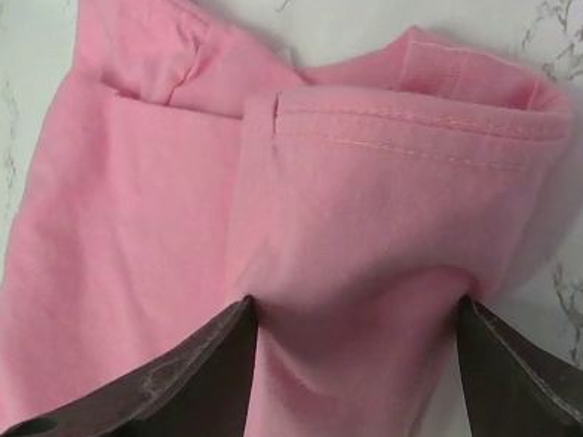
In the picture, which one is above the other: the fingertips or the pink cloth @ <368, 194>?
the pink cloth @ <368, 194>

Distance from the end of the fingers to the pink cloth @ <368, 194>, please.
0.031 m

